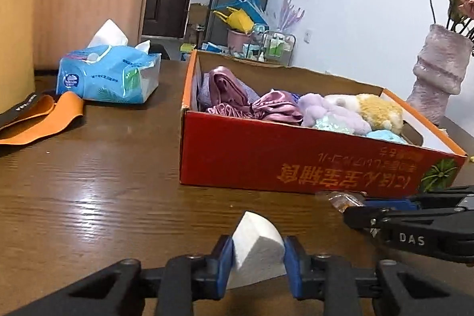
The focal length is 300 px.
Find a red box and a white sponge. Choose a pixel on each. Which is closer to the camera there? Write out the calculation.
Red box: at (226, 152), depth ≈ 24.3 cm
White sponge: at (260, 250), depth ≈ 14.0 cm
Compare the depths: 14.0 < 24.3
Closer to the camera: white sponge
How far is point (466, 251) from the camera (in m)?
0.140
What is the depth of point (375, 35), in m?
1.191
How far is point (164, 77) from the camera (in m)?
0.479
